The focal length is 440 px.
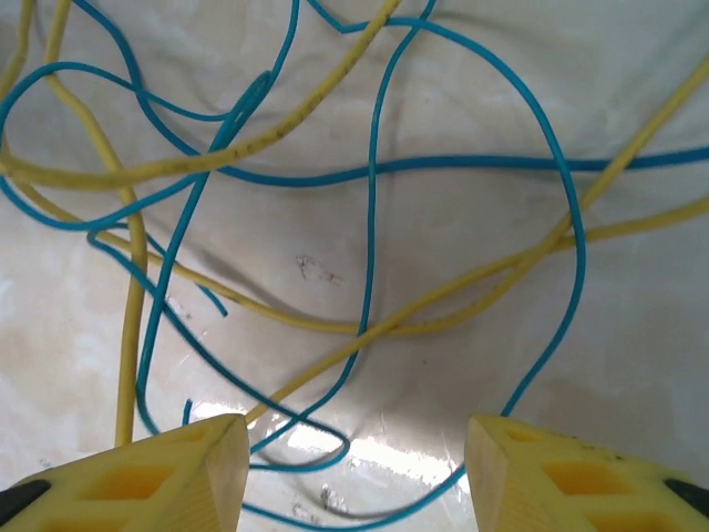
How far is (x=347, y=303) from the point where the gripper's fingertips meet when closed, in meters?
0.046

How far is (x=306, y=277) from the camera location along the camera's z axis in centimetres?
13.5

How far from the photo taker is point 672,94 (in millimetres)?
108

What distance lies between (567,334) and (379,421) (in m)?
0.059

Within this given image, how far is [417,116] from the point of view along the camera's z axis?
4.92 inches

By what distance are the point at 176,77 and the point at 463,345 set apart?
0.127 meters

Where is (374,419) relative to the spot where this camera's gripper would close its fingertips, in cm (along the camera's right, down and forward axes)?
(0.5, 0.9, 3.7)

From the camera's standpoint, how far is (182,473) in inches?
2.62

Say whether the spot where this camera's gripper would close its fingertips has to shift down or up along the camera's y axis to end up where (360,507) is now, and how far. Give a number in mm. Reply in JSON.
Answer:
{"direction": "down", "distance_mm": 37}

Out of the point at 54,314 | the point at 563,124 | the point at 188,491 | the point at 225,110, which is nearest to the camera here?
the point at 188,491

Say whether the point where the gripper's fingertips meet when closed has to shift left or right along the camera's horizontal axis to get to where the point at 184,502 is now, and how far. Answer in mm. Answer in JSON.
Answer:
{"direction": "left", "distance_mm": 25}

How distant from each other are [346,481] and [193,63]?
0.470ft

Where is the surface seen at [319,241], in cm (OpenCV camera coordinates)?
(-1.1, -0.9, 13.3)

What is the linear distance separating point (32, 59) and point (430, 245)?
0.536 feet

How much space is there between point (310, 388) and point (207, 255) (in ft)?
0.180

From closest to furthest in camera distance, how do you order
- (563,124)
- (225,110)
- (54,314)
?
(563,124)
(225,110)
(54,314)

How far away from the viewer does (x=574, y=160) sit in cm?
11.4

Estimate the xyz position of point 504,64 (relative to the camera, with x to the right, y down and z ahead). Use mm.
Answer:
(41, -56, 118)

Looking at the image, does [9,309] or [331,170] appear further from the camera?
[9,309]

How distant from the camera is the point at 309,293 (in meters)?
0.135

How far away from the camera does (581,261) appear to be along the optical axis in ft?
0.376

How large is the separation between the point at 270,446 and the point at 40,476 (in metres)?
0.080

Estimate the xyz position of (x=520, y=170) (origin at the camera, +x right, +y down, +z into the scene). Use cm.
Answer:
(4.5, -2.7, 11.8)

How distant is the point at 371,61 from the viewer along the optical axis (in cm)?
12.8

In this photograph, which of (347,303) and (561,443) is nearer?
(561,443)

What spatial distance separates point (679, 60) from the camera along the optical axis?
10.8 cm

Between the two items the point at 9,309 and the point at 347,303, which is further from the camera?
the point at 9,309
